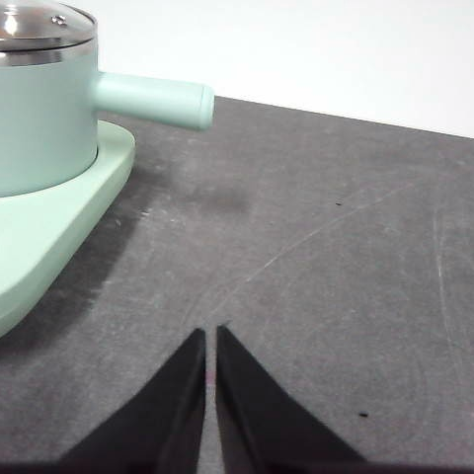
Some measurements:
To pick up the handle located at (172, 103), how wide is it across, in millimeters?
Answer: 28 mm.
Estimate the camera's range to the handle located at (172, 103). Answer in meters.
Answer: 0.300 m.
